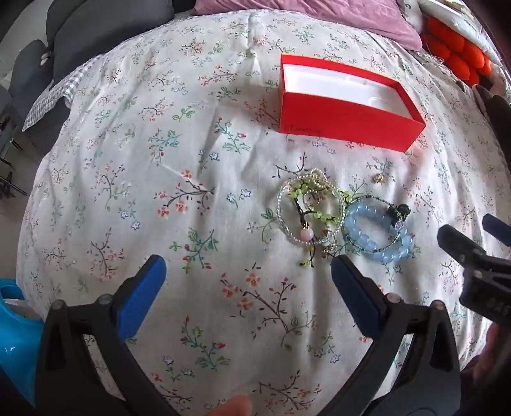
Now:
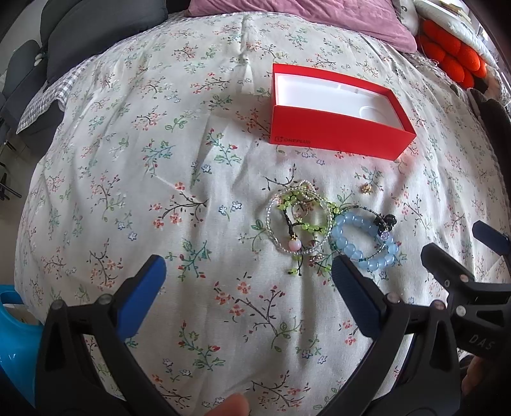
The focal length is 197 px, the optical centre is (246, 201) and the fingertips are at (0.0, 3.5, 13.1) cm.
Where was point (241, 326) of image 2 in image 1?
[249, 321]
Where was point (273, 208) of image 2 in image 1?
[284, 196]
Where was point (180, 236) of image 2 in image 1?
[186, 225]
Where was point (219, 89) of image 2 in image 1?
[227, 81]
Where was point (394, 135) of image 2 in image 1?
[405, 125]
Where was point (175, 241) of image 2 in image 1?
[181, 230]
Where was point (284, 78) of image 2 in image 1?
[292, 68]
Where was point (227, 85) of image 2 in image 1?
[235, 77]
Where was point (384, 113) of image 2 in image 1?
[393, 105]
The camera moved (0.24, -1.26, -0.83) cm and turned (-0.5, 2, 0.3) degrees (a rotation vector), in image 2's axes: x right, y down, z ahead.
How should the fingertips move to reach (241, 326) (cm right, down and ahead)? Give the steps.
In image 1: (249, 321)
Lens distortion: too large to triangulate
Depth by eye ≈ 13.8 cm
Right of the camera ≈ -0.4 cm
Down from the camera ≈ 10.3 cm
From the fingertips = (right, down, depth) - fingertips = (-0.4, 10.3, 13.8) - (0.0, 3.5, 13.1) = (-0.4, 6.8, 0.7) cm
Between the fingers? no
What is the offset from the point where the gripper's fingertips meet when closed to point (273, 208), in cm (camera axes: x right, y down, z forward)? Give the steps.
In image 1: (284, 196)
Lens distortion: small
Without the rotation = (284, 196) rotated by (0.5, -2, -0.3) degrees = (277, 194)
Shift in y = 194 - 208 = -14 px
Pixels from centre = 194 - 201 = -7 px
Depth = (focal length · move down - pixels from centre · move ahead) / shift = (197 · (-1.26) - (-7) · (-0.83)) / (-14) = (-248.22 - 5.81) / (-14) = -254.03 / (-14) = 18.1 cm
Right of the camera = (x - centre x) · depth / focal length = (273 - 246) · 18.1 / 197 = 2.5 cm
Down from the camera = (y - centre y) · depth / focal length = (208 - 201) · 18.1 / 197 = 0.6 cm
From the fingertips = (right, down, depth) - fingertips = (2.5, 0.6, 18.1) - (0.0, 3.5, 13.1) = (2.5, -2.9, 5.0) cm
Between the fingers? no
